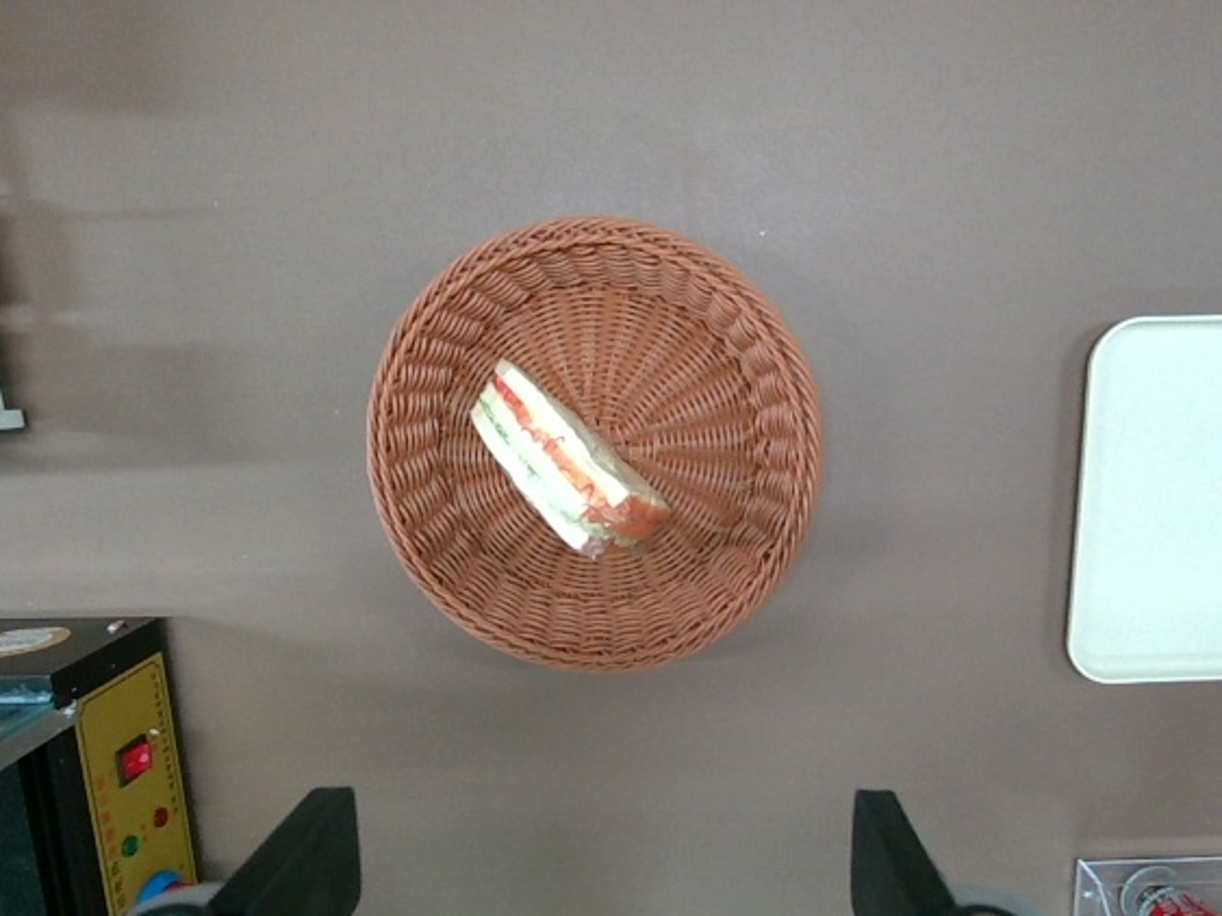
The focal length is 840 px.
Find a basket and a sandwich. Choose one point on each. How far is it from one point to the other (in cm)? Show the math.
Basket: pixel (441, 576), depth ≈ 57.2 cm
Sandwich: pixel (567, 461), depth ≈ 49.5 cm
Difference in the image plane ≈ 11.9 cm
Depth difference = 57.2 − 49.5 = 7.7 cm
Straight-line distance = √(difference in the image plane² + depth difference²) = √(11.9² + 7.7²) = 14.2 cm
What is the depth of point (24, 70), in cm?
54.1
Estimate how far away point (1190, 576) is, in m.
0.613
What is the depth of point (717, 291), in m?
0.525
